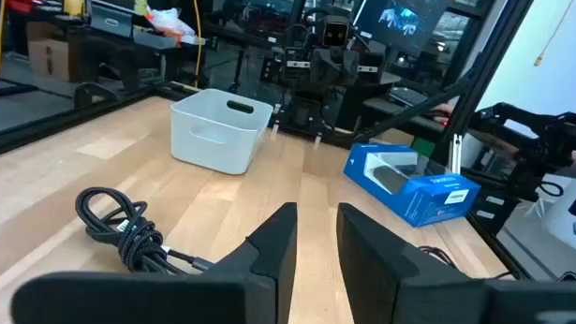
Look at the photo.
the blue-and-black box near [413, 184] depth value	48.9cm.
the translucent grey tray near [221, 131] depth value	45.3cm.
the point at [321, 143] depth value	75.4cm.
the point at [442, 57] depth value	321.4cm.
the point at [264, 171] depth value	53.3cm.
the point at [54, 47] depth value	271.0cm.
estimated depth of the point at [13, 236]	27.0cm.
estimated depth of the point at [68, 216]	31.0cm.
